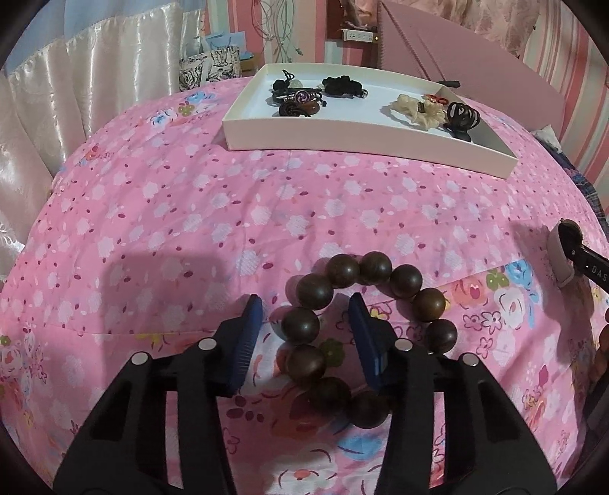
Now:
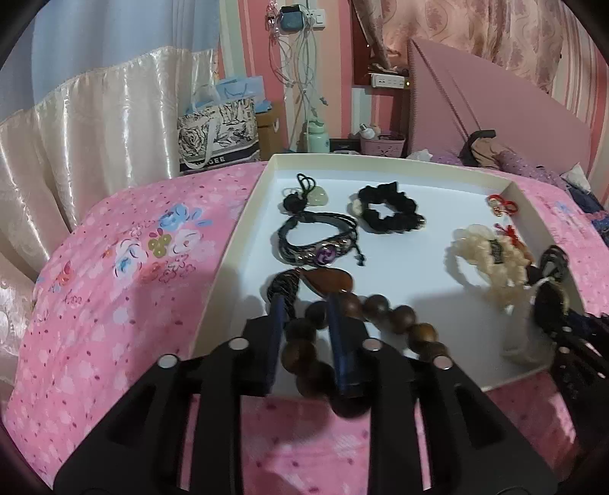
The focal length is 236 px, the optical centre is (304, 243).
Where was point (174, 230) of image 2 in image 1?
[196, 103]
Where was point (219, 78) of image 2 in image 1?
[205, 34]
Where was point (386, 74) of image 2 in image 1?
[357, 30]
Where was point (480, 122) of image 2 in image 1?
[444, 74]
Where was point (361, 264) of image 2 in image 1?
[323, 105]
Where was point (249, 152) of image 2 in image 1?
hidden
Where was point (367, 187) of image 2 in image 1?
[329, 77]
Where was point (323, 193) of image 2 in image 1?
[299, 82]
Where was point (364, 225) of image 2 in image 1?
[326, 94]
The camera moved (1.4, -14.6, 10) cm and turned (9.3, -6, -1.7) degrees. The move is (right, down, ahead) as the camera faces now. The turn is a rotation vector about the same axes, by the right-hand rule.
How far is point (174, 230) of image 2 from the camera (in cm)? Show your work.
Match in image 1: (196, 103)
Lens distortion: too large to triangulate
Depth ≈ 21.4 cm
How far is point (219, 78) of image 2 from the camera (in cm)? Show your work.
Match in image 1: (205, 34)
Lens distortion: too large to triangulate
Depth ≈ 76.7 cm
